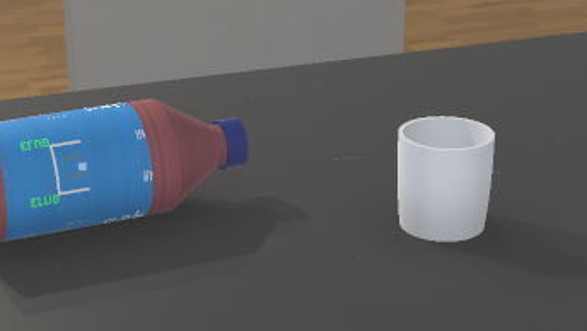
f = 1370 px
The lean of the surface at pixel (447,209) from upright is 4 degrees.
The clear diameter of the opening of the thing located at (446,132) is 4.9 centimeters.
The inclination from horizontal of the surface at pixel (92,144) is 45 degrees.
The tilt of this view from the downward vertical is 68 degrees.
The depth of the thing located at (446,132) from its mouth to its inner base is 5.2 centimeters.
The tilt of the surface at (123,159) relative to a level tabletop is 66 degrees.
